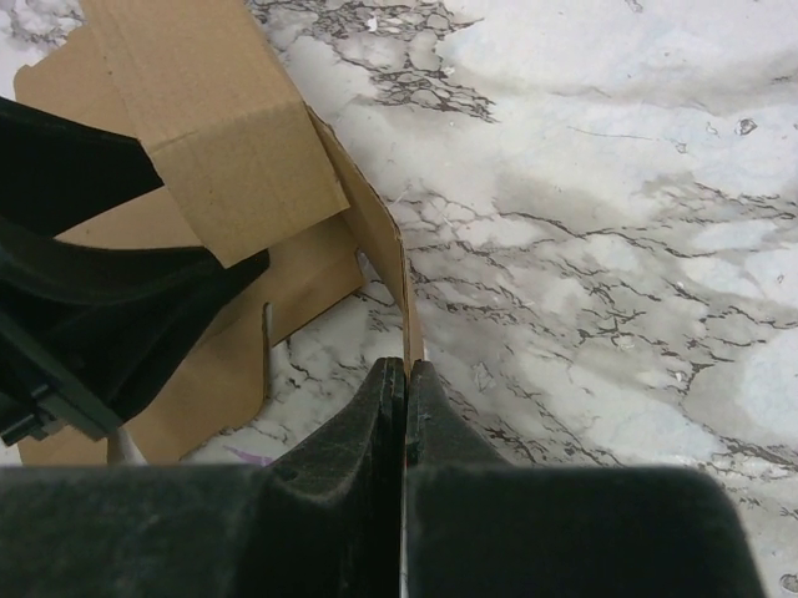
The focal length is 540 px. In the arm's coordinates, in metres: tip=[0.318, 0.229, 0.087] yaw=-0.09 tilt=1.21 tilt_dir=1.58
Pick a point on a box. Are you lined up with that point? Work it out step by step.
Box: at (166, 75)
Going straight down, the gripper lands at: (463, 405)
Gap right in the picture ~ -0.065 m
Gap up in the picture ~ 0.087 m
Picture right, in the arm's axes = (cos(yaw), sin(yaw)) = (cos(-0.09), sin(-0.09)) = (0.996, -0.090)
Picture up, in the arm's axes = (-sin(yaw), cos(yaw)) = (0.090, 0.996)
Move = gap right * picture right + gap up * picture up = -0.065 * (0.996, -0.090) + 0.087 * (0.090, 0.996) = (-0.057, 0.093) m
Goal = tip + move = (0.318, 0.229) + (-0.057, 0.093) = (0.261, 0.322) m
Length of the move = sqrt((-0.057)**2 + 0.093**2) = 0.109 m
Lined up (within 0.02 m)? 0.109 >= 0.02, so no
